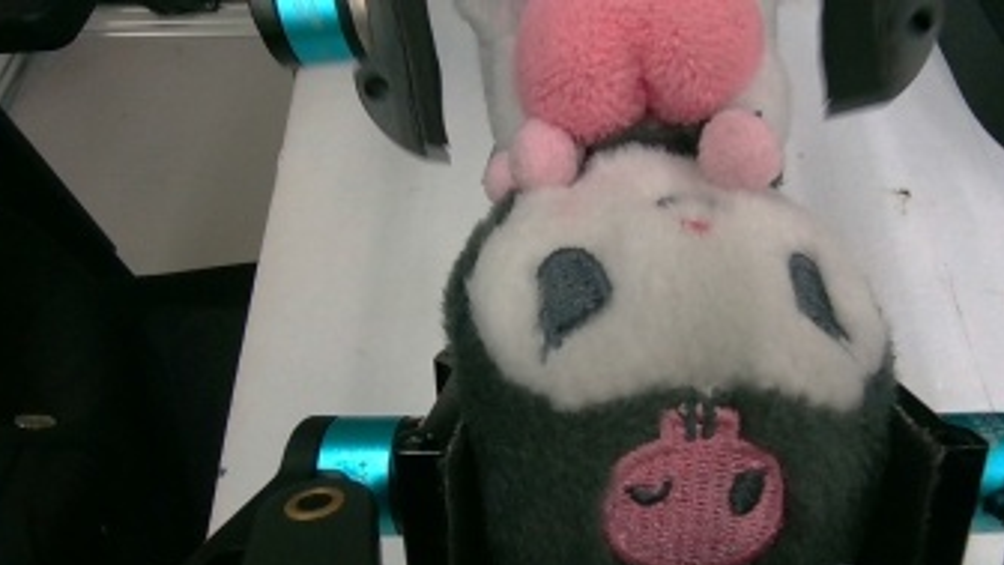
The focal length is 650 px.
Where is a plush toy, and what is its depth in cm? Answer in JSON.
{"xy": [670, 333], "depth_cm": 5.5}
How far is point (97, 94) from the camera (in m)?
1.279
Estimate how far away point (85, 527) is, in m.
0.280
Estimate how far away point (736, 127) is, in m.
0.063
